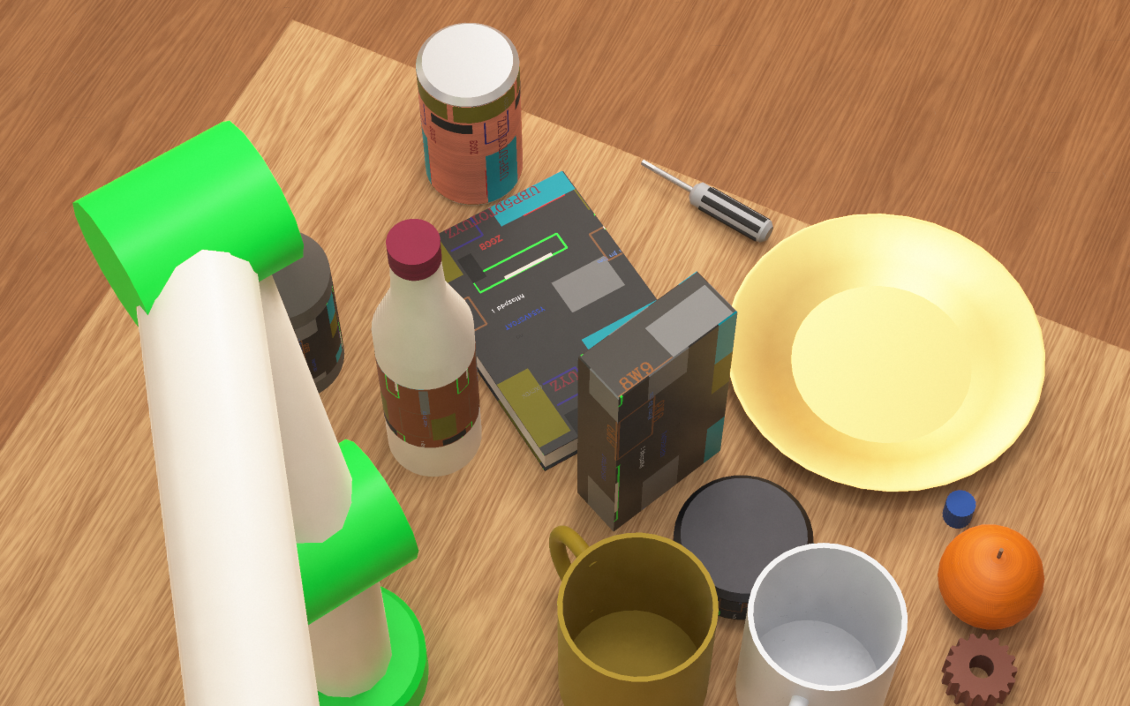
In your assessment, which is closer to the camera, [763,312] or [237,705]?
[237,705]

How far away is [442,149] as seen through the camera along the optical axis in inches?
58.94

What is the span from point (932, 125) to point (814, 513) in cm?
97.9

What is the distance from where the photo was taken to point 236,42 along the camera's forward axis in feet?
7.830

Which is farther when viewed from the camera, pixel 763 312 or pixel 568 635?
pixel 763 312

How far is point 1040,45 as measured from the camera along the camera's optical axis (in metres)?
2.382

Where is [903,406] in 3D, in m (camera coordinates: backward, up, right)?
(-1.470, -0.034, 0.216)

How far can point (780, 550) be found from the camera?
138.7 cm

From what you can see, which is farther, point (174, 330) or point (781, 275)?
point (781, 275)

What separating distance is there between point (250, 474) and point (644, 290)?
53.0cm

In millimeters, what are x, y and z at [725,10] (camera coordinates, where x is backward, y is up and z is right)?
(-2406, 359, 168)

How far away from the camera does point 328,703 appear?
1.340 meters

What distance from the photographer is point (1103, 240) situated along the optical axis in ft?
7.433

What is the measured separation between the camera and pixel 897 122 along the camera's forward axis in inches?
91.95

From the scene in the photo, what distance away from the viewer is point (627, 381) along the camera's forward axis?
128.4 centimetres

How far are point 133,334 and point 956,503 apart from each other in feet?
1.773

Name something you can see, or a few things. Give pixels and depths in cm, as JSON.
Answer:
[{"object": "box", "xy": [653, 400], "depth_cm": 131.6}, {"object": "screwdriver", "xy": [722, 207], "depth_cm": 152.9}]

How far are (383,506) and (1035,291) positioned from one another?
1193 millimetres
